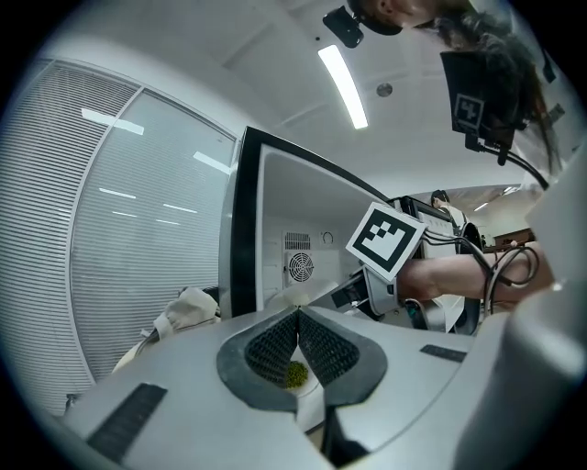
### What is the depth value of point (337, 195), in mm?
264 millimeters

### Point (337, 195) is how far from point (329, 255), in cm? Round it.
25 centimeters

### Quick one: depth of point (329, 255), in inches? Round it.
18 inches

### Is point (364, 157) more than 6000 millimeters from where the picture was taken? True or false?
false

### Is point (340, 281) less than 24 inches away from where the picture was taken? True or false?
true

